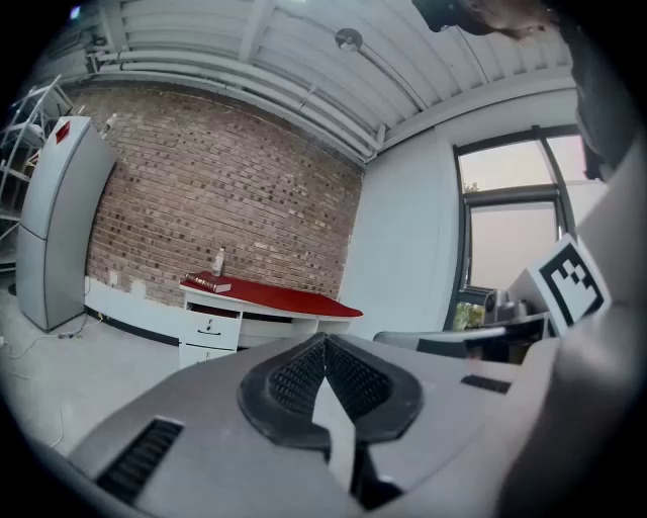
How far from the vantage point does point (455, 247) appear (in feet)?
3.25

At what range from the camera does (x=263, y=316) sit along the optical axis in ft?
4.38

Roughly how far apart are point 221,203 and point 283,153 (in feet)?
2.74

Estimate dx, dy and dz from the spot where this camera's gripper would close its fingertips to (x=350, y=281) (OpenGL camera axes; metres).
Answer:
(0.315, -0.213, -1.614)

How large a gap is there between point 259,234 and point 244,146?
0.92 metres

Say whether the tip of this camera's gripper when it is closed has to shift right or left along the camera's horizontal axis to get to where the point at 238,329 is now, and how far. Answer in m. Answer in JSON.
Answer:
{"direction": "left", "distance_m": 0.441}

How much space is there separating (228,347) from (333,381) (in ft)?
2.79

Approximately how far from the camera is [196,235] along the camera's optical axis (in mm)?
1082

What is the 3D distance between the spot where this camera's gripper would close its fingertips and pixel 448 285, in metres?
1.26

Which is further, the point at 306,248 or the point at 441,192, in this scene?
the point at 306,248

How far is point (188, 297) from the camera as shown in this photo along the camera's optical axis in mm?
645

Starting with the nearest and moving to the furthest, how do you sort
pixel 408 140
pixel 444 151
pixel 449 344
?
pixel 449 344, pixel 444 151, pixel 408 140

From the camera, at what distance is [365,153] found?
5.360 ft

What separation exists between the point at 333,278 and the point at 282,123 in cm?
192.0

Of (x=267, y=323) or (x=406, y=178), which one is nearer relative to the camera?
(x=267, y=323)

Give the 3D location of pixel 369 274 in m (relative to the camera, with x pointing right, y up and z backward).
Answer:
(0.490, -0.166, -1.535)

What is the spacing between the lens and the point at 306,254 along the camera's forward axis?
1613 millimetres

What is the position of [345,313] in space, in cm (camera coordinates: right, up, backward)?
(17.0, -40.2, -108.2)

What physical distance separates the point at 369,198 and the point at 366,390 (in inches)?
79.30

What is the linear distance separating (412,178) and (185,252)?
88.91 inches

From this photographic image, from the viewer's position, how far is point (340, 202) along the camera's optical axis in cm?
179.9

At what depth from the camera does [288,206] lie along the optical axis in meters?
1.49

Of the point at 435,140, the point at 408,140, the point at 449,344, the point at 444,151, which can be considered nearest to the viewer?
the point at 449,344

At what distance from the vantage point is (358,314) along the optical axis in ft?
3.69

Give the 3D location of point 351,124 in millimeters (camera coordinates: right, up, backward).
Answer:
(307, 1414, -1293)

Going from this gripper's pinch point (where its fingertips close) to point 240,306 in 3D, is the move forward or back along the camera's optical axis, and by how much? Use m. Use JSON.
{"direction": "forward", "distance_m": 0.676}
